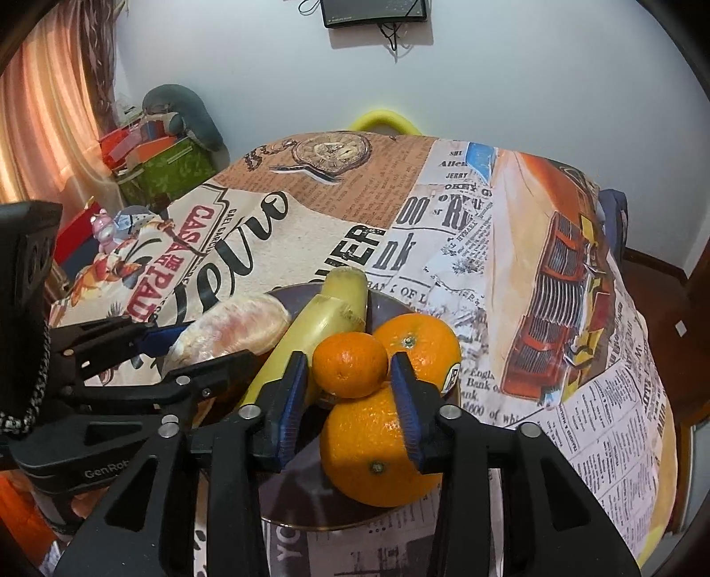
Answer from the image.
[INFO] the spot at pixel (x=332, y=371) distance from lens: 11 cm.
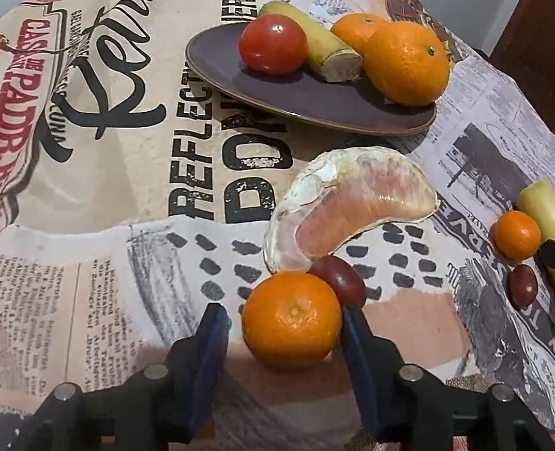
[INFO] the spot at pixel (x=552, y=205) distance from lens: 17 cm.
